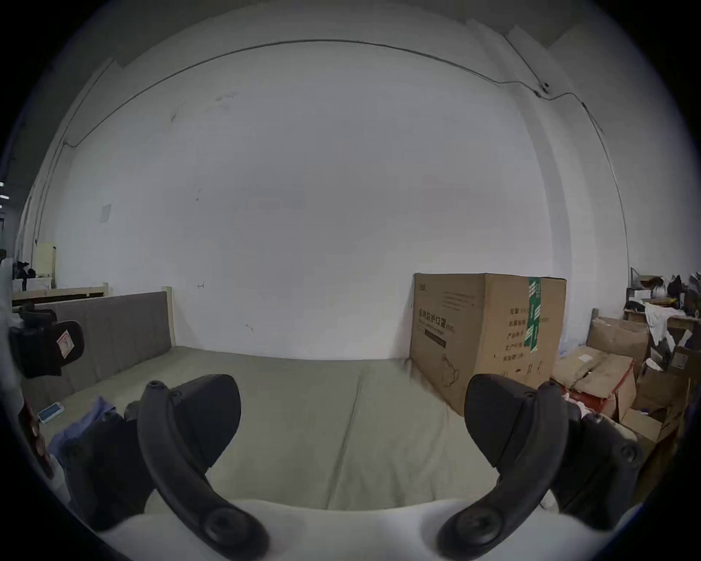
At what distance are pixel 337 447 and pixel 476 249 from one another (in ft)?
4.137

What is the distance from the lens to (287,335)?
1.092 m

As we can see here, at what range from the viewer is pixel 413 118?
1090 millimetres

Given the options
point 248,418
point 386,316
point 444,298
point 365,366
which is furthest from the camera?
point 386,316

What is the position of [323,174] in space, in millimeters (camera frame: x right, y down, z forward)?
(-153, -607, 1082)

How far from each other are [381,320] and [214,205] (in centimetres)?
121.7

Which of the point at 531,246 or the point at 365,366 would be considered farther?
the point at 531,246

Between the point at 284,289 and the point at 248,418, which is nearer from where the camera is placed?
the point at 248,418

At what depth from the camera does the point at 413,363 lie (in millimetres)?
1053

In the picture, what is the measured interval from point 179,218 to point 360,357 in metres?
1.448

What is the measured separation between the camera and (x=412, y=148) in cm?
110.1

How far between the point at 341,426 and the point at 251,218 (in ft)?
3.598

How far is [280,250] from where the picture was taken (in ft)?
3.548

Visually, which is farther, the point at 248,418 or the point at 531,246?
the point at 531,246

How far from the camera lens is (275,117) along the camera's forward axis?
1.042m

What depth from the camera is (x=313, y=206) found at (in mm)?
1087

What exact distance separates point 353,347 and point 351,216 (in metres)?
0.728

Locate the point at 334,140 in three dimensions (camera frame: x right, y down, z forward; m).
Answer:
(-0.094, -0.855, 1.076)

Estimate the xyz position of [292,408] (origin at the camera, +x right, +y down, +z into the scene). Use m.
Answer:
(-0.203, 0.446, 0.617)

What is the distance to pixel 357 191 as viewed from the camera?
109.9 centimetres

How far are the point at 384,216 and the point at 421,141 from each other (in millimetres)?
604

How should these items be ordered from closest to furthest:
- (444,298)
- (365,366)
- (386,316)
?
(444,298) → (365,366) → (386,316)

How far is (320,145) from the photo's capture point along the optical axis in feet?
3.518
